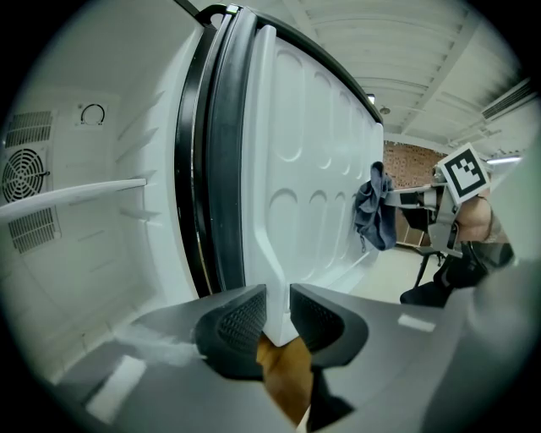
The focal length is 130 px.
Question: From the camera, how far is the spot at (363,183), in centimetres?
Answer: ~23.1 centimetres

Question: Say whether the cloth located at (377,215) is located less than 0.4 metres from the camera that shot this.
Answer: yes

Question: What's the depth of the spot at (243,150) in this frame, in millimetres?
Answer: ~90 millimetres

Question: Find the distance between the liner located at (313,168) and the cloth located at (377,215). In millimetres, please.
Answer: ~175 millimetres

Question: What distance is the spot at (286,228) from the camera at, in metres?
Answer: ~0.152 metres

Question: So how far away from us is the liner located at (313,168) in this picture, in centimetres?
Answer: ~15.1 centimetres

